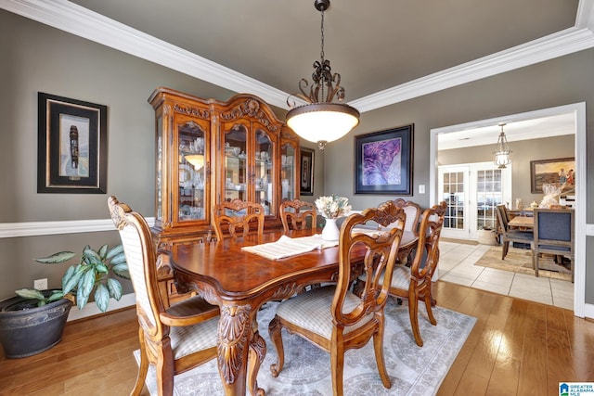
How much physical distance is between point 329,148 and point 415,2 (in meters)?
2.57

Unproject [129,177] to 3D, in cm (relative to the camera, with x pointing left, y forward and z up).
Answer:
(164, 242, 20)

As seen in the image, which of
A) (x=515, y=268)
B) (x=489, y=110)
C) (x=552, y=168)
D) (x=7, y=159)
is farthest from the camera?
(x=552, y=168)

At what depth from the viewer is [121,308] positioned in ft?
7.77

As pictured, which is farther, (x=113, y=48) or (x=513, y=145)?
(x=513, y=145)

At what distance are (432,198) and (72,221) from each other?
387 centimetres

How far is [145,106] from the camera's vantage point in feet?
8.22

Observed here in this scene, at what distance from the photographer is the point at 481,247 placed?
209 inches

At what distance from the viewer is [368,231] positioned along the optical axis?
213 centimetres

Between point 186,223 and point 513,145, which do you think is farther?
point 513,145

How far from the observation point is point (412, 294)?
1805 mm

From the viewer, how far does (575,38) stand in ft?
7.47

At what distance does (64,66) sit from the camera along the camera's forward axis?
2094mm

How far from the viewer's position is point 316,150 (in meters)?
4.29

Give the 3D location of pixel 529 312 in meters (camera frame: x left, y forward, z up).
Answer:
(-2.20, 2.34, -1.09)

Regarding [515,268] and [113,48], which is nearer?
[113,48]

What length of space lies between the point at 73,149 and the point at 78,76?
65 centimetres

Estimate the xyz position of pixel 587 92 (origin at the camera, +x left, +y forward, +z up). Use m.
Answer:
(-2.68, 2.28, 0.98)

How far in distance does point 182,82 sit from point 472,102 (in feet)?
11.0

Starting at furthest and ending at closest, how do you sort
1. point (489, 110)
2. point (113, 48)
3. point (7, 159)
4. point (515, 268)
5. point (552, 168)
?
1. point (552, 168)
2. point (515, 268)
3. point (489, 110)
4. point (113, 48)
5. point (7, 159)

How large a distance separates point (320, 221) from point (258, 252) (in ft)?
10.6

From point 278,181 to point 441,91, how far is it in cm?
237

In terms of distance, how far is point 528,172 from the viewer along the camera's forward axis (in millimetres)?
5727
